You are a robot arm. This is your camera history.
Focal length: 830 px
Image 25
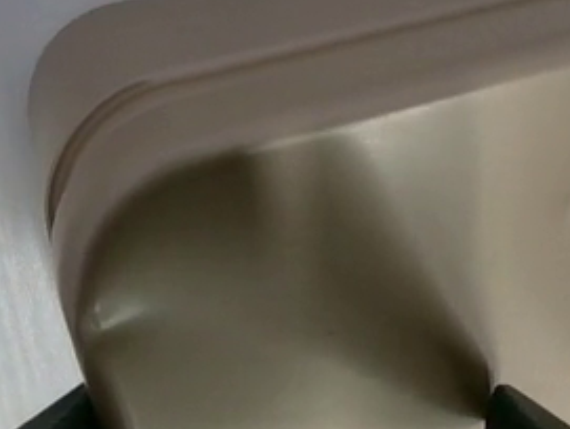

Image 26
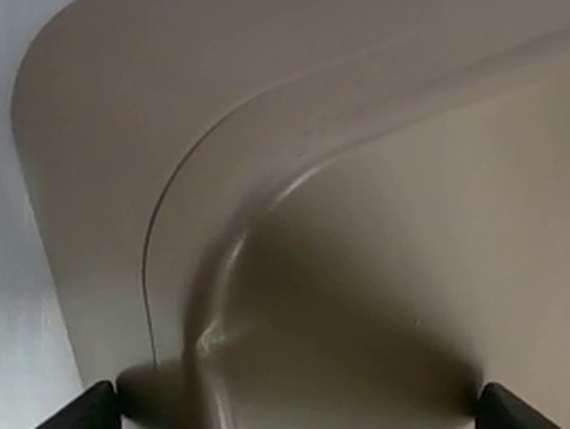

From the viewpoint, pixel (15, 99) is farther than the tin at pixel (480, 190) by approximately 0.024 m.
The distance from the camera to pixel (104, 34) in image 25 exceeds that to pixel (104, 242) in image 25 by 0.038 m.
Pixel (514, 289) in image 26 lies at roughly 0.128 m from the camera.
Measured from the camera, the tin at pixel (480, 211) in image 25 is 0.125 m away.
